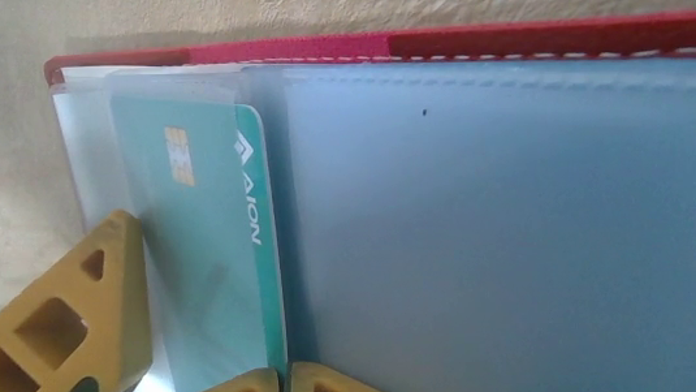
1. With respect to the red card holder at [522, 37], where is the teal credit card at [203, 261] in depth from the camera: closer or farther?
farther
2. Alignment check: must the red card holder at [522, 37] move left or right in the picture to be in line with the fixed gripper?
left
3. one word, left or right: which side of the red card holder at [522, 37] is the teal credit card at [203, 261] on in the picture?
left
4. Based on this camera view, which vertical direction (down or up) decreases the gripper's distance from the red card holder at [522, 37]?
up
